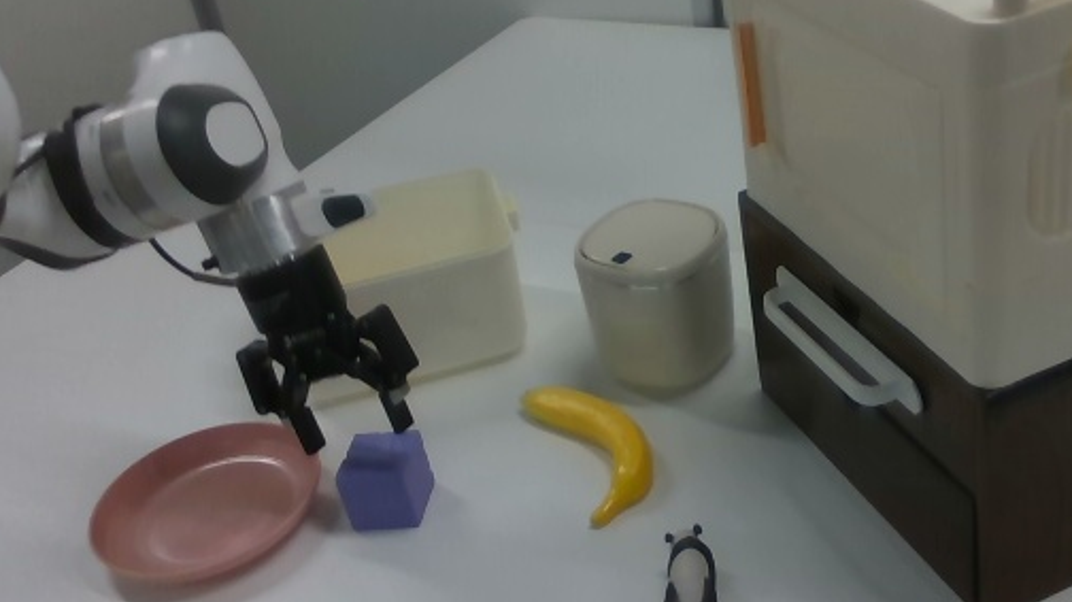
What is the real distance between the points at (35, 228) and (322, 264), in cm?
21.2
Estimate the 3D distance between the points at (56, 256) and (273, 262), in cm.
15.4
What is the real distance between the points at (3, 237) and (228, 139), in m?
0.162
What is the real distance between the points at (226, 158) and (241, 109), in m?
0.052
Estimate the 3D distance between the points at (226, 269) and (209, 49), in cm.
16.8
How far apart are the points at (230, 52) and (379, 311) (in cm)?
22.9
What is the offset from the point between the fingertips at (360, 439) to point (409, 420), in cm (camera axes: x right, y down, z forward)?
4.6, -1.8, -2.5
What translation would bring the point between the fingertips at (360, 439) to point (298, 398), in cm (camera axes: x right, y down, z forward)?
-5.5, -3.3, 1.0
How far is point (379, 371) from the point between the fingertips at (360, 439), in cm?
6.6
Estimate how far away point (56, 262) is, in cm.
93.2
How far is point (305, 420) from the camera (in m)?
1.092
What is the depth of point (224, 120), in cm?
91.9
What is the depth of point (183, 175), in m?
0.886
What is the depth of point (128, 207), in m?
0.897
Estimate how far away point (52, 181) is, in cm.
89.5
